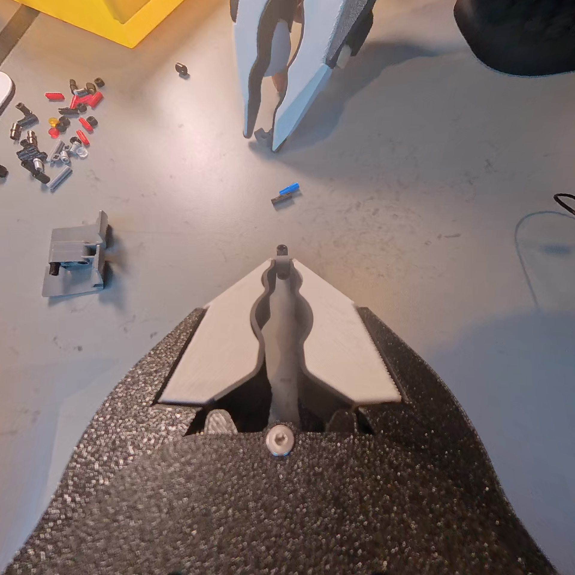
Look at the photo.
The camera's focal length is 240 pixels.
I want to know how far the blue pin at (289, 189) is from the camera. I need it in centimeters. Digits only. -> 18.4
So how far away from us is the grey table at (404, 217) in this picture (centimeters)? Digits only. -> 17.6
Which is farther from the spot the photo was taken from, the point at (538, 346) or the point at (519, 217)? -> point at (519, 217)
I want the one farther from the camera, the point at (80, 38) or the point at (85, 418). -> point at (80, 38)
